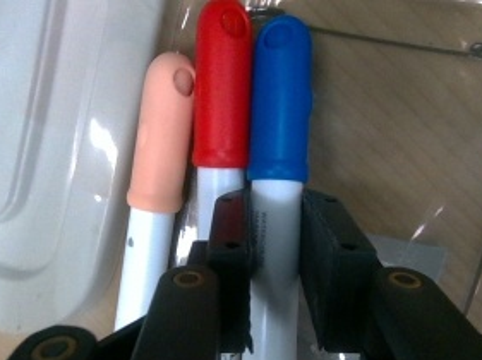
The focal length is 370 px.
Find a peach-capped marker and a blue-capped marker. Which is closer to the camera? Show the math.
Peach-capped marker: at (163, 129), depth ≈ 11.6 cm
Blue-capped marker: at (278, 103), depth ≈ 9.1 cm
Compare the depths: 9.1 < 11.6
Closer: blue-capped marker
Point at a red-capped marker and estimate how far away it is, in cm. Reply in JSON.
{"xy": [222, 84], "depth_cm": 10.9}
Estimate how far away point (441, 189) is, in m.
0.120
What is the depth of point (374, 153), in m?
0.121
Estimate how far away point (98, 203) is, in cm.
13.3
